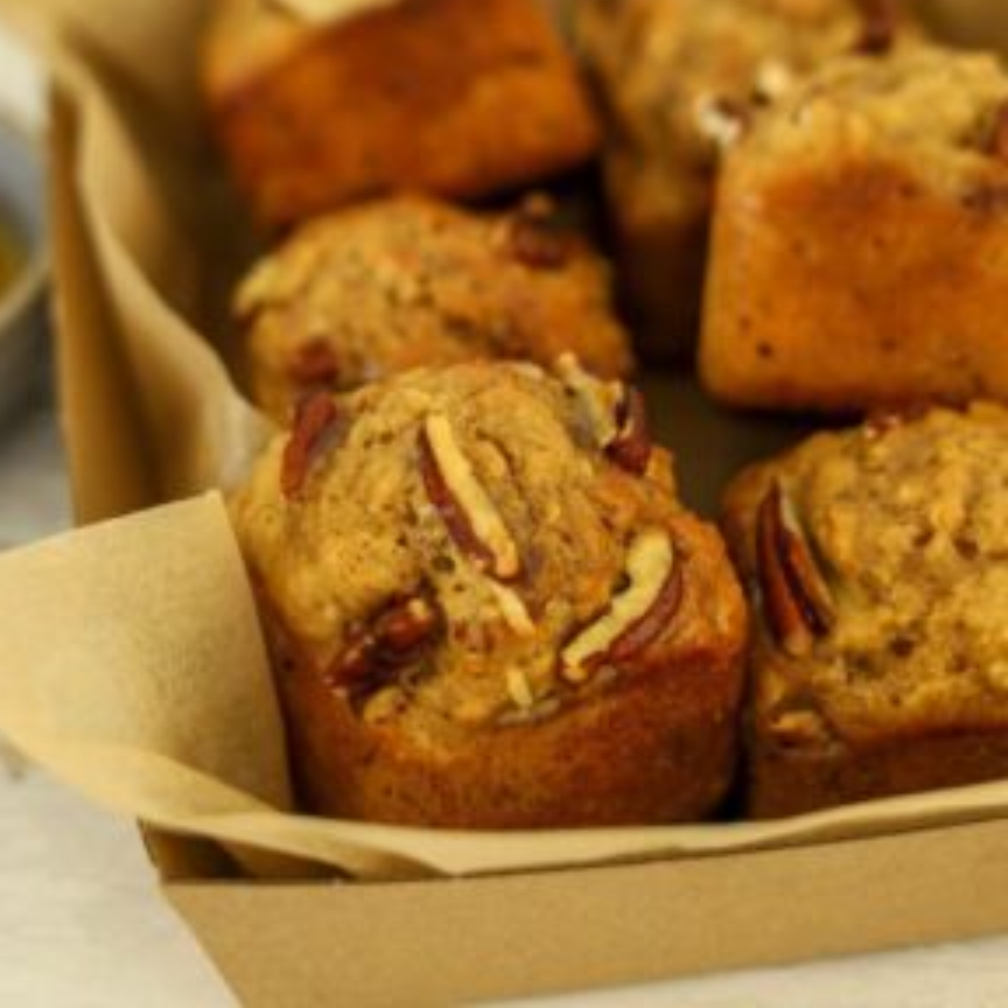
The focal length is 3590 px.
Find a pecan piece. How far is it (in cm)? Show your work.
Location: (789, 575)
Edge pixels: (771, 488), (806, 649)
Size in pixels = sqrt((806 - 771)^2 + (649 - 488)^2) = 165 px
Actual size: about 2.3 cm
Distance = focal length * actual size / size in pixels = 3590 * 2.3 / 165 = 50.0 cm
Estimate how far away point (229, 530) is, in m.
0.497
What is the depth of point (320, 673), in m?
0.488
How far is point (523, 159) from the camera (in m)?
0.588
